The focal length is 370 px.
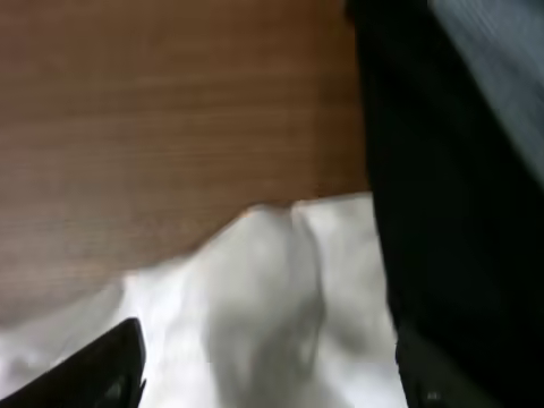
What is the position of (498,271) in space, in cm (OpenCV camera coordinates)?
(6.5, 1.9, 10.3)

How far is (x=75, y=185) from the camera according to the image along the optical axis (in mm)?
163

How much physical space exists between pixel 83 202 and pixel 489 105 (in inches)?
6.18

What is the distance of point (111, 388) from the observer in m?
0.077

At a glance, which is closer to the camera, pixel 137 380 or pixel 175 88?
pixel 137 380

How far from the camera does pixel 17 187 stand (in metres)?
0.167

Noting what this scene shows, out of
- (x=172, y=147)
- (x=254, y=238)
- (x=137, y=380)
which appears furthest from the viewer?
(x=172, y=147)

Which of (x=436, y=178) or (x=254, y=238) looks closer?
(x=436, y=178)

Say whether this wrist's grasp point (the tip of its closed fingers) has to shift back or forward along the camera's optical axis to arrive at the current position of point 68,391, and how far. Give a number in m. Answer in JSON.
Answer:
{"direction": "back", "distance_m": 0.034}

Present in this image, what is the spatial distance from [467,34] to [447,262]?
65mm

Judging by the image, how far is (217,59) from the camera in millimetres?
165

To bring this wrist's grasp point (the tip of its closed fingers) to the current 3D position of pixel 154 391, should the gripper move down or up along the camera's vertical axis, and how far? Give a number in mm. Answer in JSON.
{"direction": "down", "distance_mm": 34}

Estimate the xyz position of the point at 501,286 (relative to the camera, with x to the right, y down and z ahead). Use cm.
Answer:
(6.5, 2.3, 10.3)

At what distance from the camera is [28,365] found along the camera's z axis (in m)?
0.149

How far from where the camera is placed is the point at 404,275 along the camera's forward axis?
0.373 ft

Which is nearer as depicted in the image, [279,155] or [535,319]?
[535,319]

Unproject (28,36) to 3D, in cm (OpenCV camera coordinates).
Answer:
(-12.1, -8.3, 18.3)

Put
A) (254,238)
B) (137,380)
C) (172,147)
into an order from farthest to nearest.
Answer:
(172,147)
(254,238)
(137,380)

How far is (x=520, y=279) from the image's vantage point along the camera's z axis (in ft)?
0.333

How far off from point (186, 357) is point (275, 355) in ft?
0.106

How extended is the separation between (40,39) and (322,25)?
139 millimetres

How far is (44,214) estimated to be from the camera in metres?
0.162

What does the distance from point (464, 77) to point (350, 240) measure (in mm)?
64

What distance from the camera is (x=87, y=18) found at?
0.591 feet

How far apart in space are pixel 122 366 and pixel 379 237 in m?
0.081

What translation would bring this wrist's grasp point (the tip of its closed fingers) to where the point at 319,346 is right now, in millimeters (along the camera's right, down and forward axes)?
(15, 17, 38)

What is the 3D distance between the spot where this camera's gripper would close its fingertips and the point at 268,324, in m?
0.038
